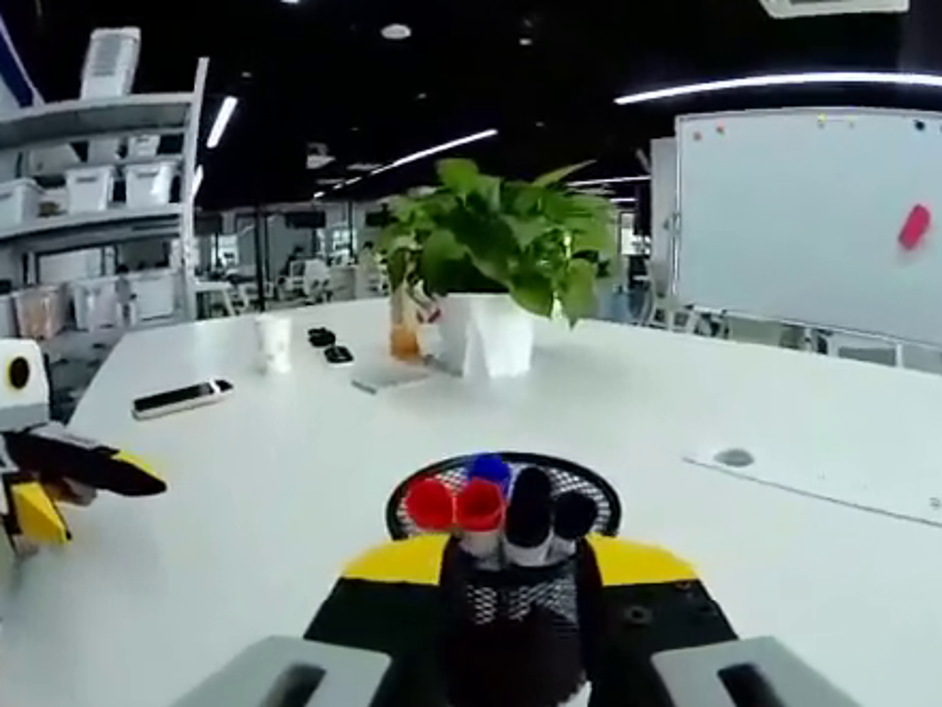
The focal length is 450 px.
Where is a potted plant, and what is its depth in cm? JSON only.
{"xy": [503, 250], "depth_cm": 58.9}
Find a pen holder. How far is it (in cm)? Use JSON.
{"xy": [513, 637], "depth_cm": 13.4}
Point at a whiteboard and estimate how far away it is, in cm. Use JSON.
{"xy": [797, 197], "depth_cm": 95.5}
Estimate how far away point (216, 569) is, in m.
0.23
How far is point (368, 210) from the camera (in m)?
5.49
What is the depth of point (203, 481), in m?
0.34
